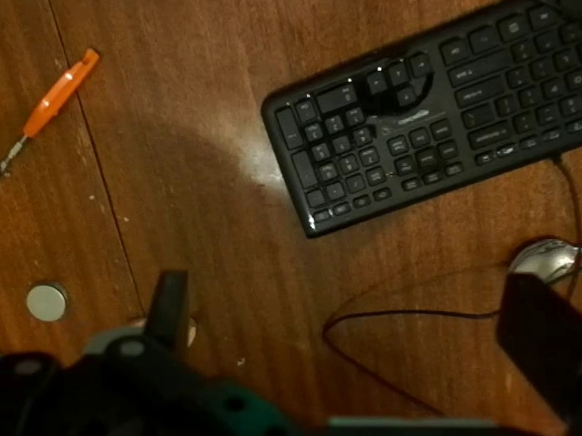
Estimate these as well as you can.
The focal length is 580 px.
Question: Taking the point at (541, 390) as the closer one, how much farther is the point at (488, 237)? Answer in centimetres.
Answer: Estimated 42.5 centimeters.

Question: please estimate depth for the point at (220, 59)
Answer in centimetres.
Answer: 51.8 centimeters or so.

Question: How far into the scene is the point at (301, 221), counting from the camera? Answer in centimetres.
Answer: The point at (301, 221) sits about 55.4 centimeters away.

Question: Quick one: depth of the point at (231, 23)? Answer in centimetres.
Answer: Depth: 50.9 centimeters.

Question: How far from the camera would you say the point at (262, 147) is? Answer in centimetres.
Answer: 54.2 centimeters.

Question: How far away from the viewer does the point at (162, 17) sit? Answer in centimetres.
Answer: The depth is 50.8 centimeters.

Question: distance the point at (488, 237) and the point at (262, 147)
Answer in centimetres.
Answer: Around 23.1 centimeters.

